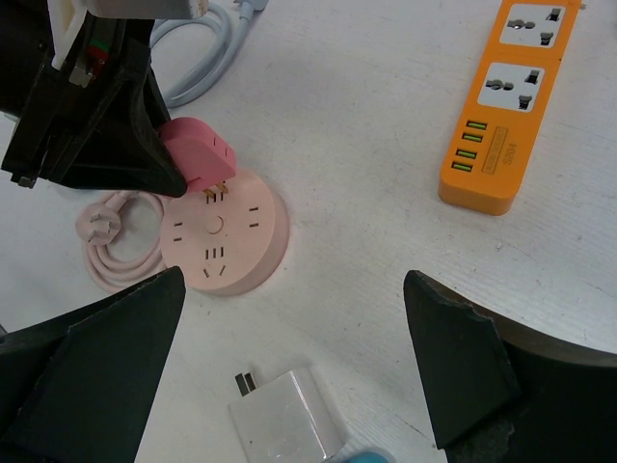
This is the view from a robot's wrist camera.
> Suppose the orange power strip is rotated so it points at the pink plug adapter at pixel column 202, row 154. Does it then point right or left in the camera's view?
left
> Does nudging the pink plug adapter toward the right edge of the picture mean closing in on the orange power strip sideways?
yes
